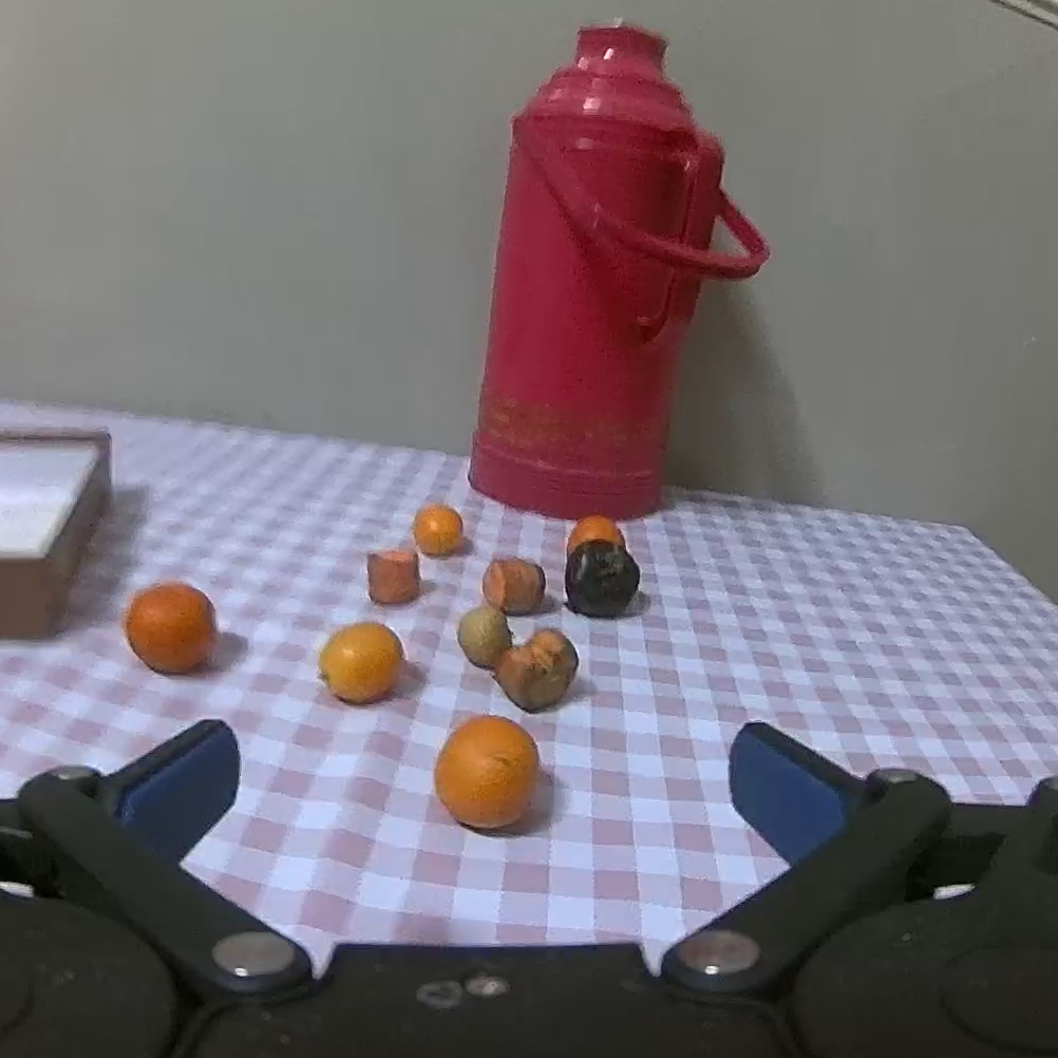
To focus on the red flask instead of the fruit at <487, 772>, should a photographer set the lens farther or nearer?
farther
Suppose you skip the fruit at <487, 772> except when it is nearer the camera than the red flask. Do you skip the fruit at <487, 772>?
no
